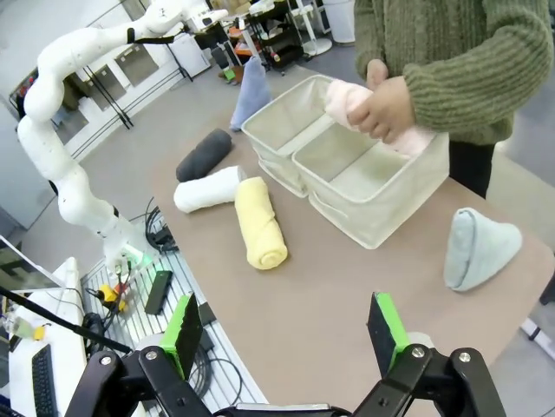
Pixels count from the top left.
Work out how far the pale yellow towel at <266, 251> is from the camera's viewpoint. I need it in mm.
The pale yellow towel at <266, 251> sits about 626mm away.
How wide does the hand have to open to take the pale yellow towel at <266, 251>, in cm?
7.6cm
